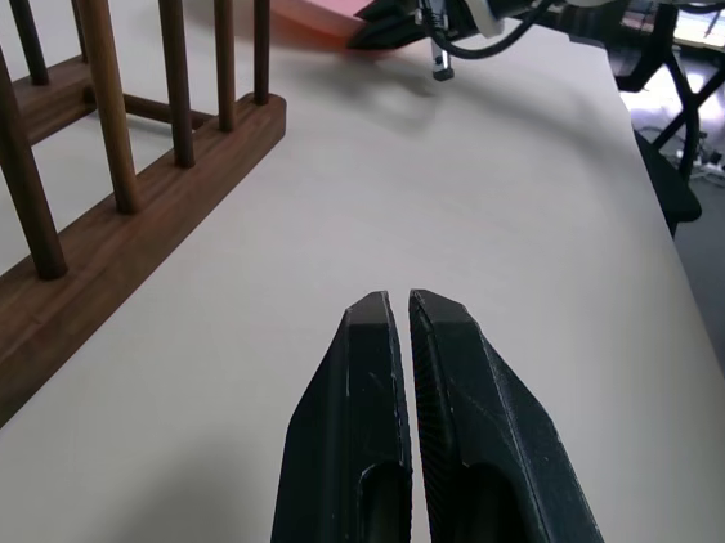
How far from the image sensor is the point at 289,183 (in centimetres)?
23.7

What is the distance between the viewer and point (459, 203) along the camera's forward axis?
0.250 meters

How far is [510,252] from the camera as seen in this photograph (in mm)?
227

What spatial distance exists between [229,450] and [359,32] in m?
0.324

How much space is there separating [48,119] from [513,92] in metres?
0.304

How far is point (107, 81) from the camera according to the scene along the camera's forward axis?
146 mm

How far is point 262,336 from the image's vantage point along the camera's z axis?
165mm

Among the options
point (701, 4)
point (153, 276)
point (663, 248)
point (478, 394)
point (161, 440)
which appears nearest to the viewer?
point (478, 394)

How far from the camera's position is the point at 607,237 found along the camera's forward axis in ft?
0.829

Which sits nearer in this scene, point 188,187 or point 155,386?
point 155,386

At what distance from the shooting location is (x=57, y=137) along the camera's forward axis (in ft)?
0.782

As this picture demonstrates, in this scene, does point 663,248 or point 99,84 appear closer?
point 99,84

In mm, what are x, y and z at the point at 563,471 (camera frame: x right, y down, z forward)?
(24, 24, 62)

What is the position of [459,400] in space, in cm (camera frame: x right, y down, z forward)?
(1.2, 1.7, 6.6)

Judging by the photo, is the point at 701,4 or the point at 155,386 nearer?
the point at 155,386

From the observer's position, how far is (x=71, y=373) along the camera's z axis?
0.470 feet

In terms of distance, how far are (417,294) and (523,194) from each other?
20.0 cm

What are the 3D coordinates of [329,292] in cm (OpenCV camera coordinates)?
(-1.2, 0.8, 18.5)

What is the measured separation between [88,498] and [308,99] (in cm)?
25.5

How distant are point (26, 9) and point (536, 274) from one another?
0.257m

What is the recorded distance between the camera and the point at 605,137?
1.142 feet

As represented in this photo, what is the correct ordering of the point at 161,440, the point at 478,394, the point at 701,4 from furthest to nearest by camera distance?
the point at 701,4
the point at 161,440
the point at 478,394

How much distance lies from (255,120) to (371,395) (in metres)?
0.205
